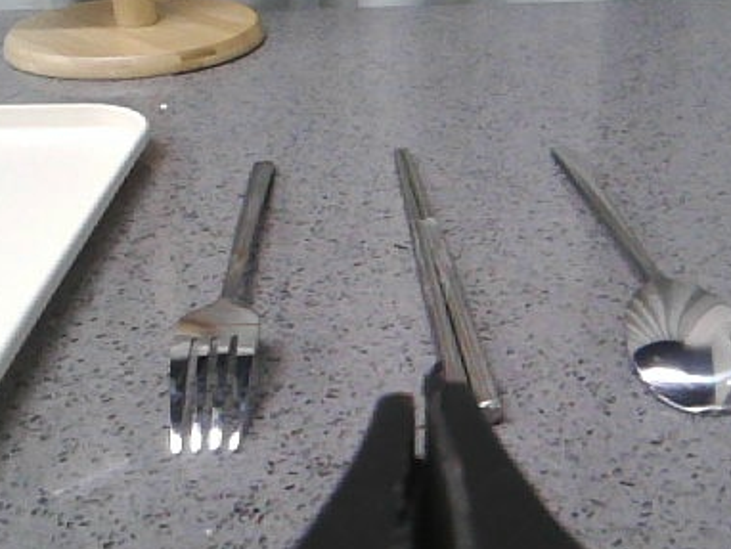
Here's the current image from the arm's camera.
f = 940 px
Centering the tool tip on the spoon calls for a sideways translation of 7.6 centimetres right.
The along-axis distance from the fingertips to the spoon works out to 13.7 centimetres.
